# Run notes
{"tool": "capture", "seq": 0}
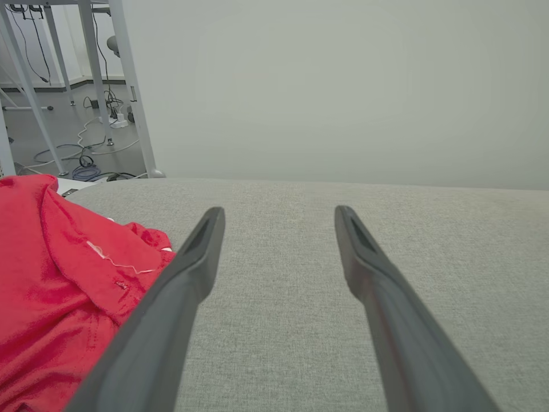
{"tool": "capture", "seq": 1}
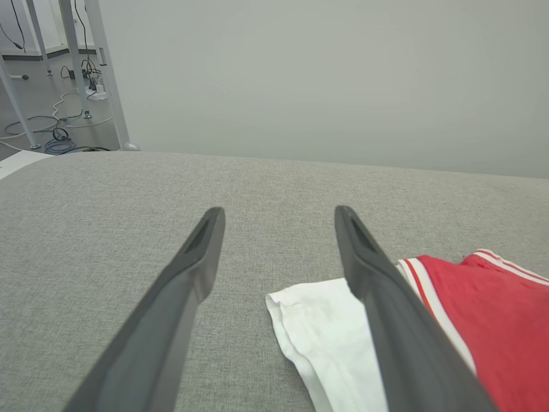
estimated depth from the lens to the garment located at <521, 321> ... 0.189 metres
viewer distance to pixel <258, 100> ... 0.580 metres
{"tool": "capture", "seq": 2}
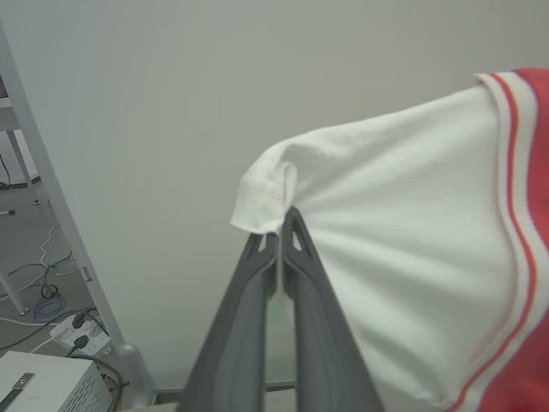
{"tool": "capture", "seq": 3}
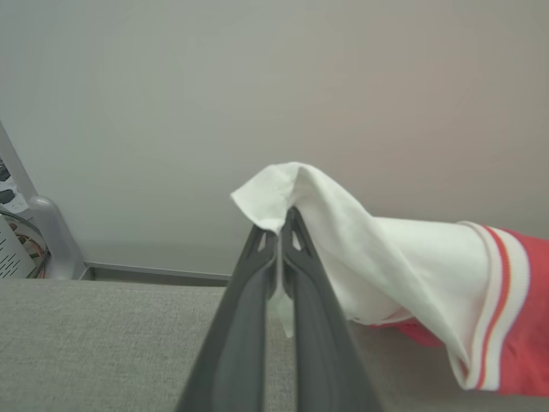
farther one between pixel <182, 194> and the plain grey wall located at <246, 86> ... Pixel <182, 194>
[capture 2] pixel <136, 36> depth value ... 0.339 metres
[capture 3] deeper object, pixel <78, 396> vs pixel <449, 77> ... Pixel <449, 77>
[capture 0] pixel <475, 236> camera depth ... 0.341 metres
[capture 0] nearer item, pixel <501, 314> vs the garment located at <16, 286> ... The garment located at <16, 286>
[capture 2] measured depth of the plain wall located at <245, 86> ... 0.367 metres
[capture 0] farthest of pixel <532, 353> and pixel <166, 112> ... Pixel <166, 112>
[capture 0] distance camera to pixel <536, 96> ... 0.563 metres
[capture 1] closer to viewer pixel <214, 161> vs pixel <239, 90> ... Pixel <214, 161>
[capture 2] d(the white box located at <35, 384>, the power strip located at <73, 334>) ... 0.321 metres
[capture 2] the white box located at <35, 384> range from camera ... 0.588 metres
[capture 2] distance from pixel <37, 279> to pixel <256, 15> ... 1.459 metres
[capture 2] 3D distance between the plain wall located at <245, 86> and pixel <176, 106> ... 0.100 metres
